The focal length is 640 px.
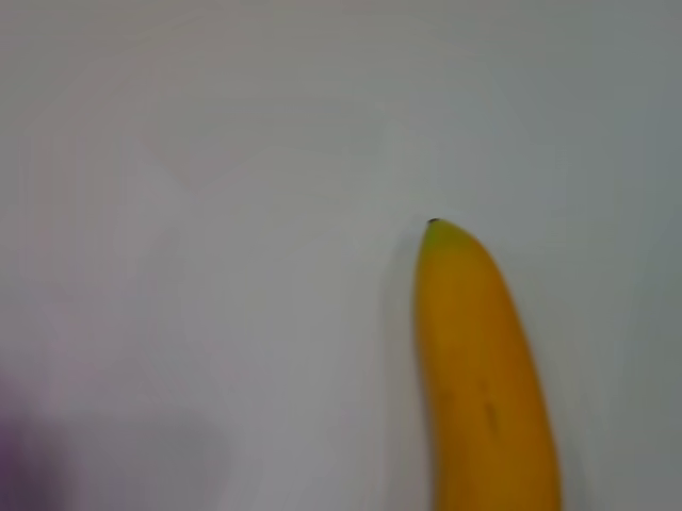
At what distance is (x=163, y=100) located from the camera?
0.32 metres

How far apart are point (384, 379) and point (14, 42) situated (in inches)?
10.05

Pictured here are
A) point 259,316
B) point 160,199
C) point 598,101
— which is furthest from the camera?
point 598,101

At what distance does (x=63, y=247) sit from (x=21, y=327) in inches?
1.45

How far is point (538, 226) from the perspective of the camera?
0.941ft

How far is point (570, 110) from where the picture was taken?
12.87 inches

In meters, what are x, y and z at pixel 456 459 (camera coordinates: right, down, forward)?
(0.034, 0.063, 0.201)

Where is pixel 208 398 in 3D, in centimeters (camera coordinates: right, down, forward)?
(-5.1, 5.2, 23.8)

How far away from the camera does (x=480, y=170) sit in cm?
30.3

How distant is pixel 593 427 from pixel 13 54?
0.32 metres

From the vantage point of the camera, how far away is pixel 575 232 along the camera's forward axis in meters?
0.29

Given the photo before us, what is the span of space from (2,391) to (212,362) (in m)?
0.07

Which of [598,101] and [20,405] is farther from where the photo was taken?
[598,101]

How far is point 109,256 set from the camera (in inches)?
10.56

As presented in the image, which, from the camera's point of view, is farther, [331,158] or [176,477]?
[331,158]

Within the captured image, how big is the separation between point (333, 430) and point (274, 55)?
0.661 ft

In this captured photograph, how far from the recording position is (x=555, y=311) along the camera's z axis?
0.866ft

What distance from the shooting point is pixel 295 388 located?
0.24 meters

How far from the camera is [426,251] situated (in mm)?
250

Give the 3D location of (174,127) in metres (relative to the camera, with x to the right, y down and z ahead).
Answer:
(-0.083, -0.062, 0.310)

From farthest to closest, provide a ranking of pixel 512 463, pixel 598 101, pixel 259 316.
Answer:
pixel 598 101, pixel 259 316, pixel 512 463

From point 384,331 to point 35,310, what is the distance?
13.5cm

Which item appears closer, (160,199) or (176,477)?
(176,477)
